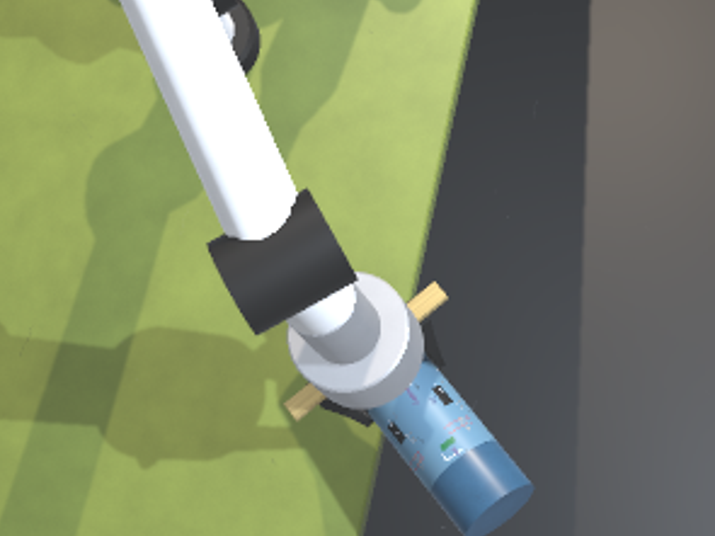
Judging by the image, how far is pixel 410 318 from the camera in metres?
1.073

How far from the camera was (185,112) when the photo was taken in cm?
90.8

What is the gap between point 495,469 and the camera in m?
1.148

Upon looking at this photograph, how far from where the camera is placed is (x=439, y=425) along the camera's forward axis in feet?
3.815

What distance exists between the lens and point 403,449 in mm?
1178
